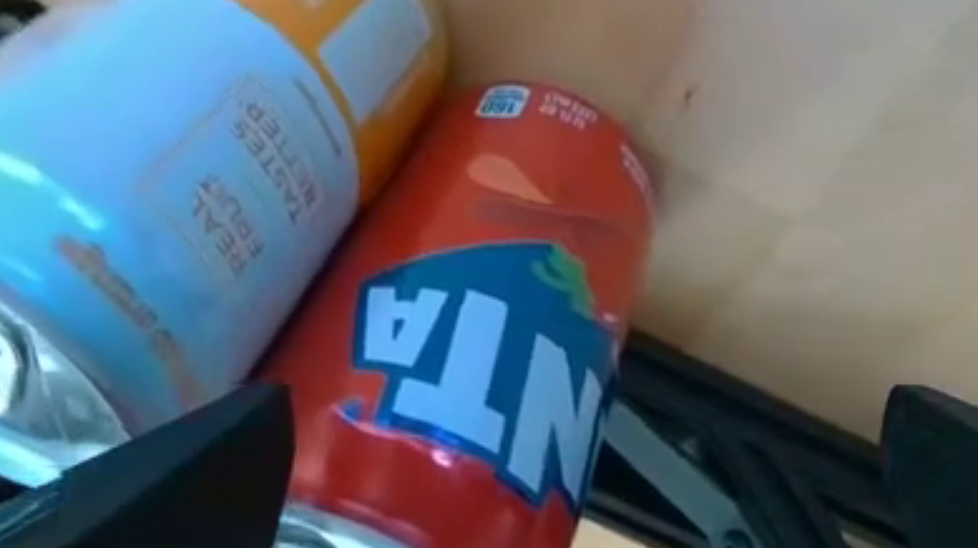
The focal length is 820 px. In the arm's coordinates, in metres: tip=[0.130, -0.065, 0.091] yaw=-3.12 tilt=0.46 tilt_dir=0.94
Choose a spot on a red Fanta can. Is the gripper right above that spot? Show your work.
Red Fanta can: at (476, 388)
Going straight down, the gripper lands at: (667, 69)
Offset right in the image ≈ -0.018 m
Offset up in the image ≈ -0.016 m
Image right, in the arm's axes = (cos(yaw), sin(yaw)) = (cos(-3.12), sin(-3.12)) = (-1.000, -0.022)
Image up, in the arm's axes = (-sin(yaw), cos(yaw)) = (0.022, -1.000)
Move = offset right × image right + offset up × image up = -0.018 × (-1.000, -0.022) + (-0.016) × (0.022, -1.000) = (0.018, 0.016) m
New position = tip + move = (0.130, -0.065) + (0.018, 0.016) = (0.148, -0.049) m
Length of the move = √(0.018² + 0.016²) = 0.024 m
Lined up (within 0.02 m)? 0.024 ≥ 0.02, so no
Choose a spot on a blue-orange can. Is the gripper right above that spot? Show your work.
Blue-orange can: at (142, 162)
Going straight down, the gripper lands at: (667, 69)
Offset right in the image ≈ -0.066 m
Offset up in the image ≈ 0.023 m (as if seen from straight overhead; perspective puts the point's pixel below the landing spot)
Image right, in the arm's axes = (cos(yaw), sin(yaw)) = (cos(-3.12), sin(-3.12)) = (-1.000, -0.022)
Image up, in the arm's axes = (-sin(yaw), cos(yaw)) = (0.022, -1.000)
Move = offset right × image right + offset up × image up = -0.066 × (-1.000, -0.022) + 0.023 × (0.022, -1.000) = (0.067, -0.022) m
New position = tip + move = (0.130, -0.065) + (0.067, -0.022) = (0.197, -0.087) m
Length of the move = √(0.067² + (-0.022)²) = 0.071 m
Lined up (within 0.02 m)? 0.071 ≥ 0.02, so no
